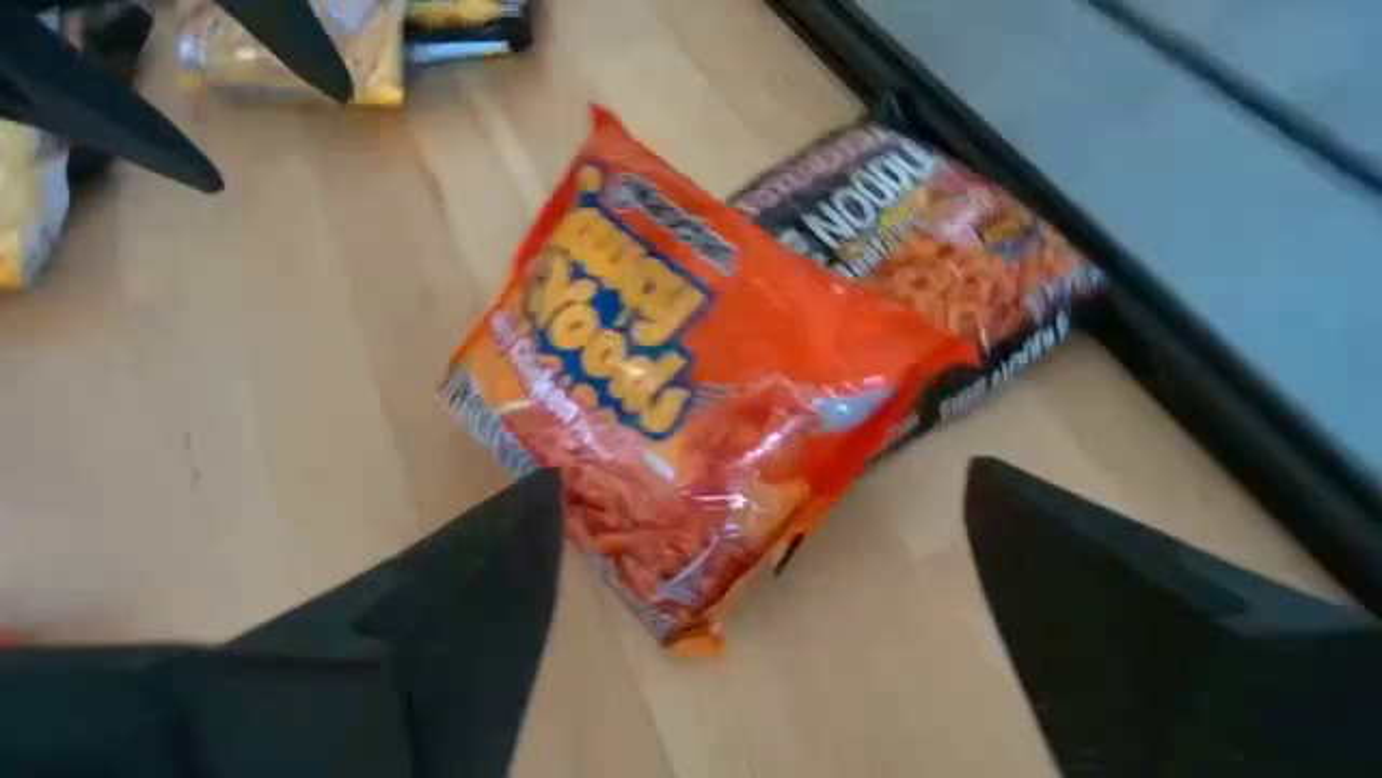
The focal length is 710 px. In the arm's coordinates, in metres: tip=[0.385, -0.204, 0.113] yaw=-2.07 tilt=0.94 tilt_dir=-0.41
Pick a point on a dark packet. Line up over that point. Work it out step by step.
Dark packet: at (929, 217)
Where the gripper would land: (779, 668)
Offset right in the image ≈ 0.058 m
Offset up in the image ≈ 0.130 m
Image right, in the arm's axes = (cos(yaw), sin(yaw)) = (cos(-2.07), sin(-2.07)) = (-0.479, -0.878)
Image up, in the arm's axes = (-sin(yaw), cos(yaw)) = (0.878, -0.479)
Move = offset right × image right + offset up × image up = 0.058 × (-0.479, -0.878) + 0.130 × (0.878, -0.479) = (0.086, -0.113) m
New position = tip + move = (0.385, -0.204) + (0.086, -0.113) = (0.471, -0.317) m
Distance to move = √(0.086² + (-0.113)²) = 0.142 m
Lined up to begin with (within 0.02 m)? 0.142 ≥ 0.02, so no
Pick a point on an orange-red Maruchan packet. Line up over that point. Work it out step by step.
Orange-red Maruchan packet: at (692, 400)
Where the gripper would land: (779, 668)
Offset right in the image ≈ -0.019 m
Offset up in the image ≈ 0.056 m
Image right, in the arm's axes = (cos(yaw), sin(yaw)) = (cos(-2.07), sin(-2.07)) = (-0.479, -0.878)
Image up, in the arm's axes = (-sin(yaw), cos(yaw)) = (0.878, -0.479)
Move = offset right × image right + offset up × image up = -0.019 × (-0.479, -0.878) + 0.056 × (0.878, -0.479) = (0.058, -0.010) m
New position = tip + move = (0.385, -0.204) + (0.058, -0.010) = (0.443, -0.214) m
Distance to move = √(0.058² + (-0.010)²) = 0.059 m
Lined up to begin with (within 0.02 m)? 0.059 ≥ 0.02, so no
